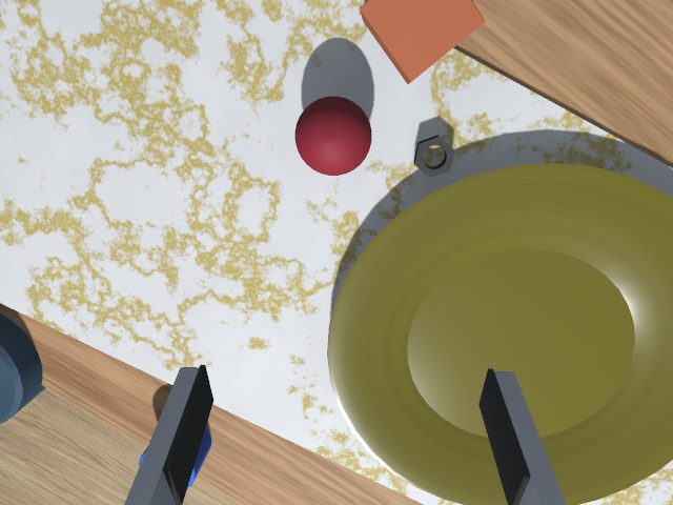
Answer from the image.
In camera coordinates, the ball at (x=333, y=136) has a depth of 8.4 inches.
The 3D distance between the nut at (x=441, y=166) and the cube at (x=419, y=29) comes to 2.8 inches.
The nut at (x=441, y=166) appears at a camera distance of 9.5 inches.
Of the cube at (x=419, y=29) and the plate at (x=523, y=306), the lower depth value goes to the cube.
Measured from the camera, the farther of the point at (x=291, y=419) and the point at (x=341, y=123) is the point at (x=291, y=419).
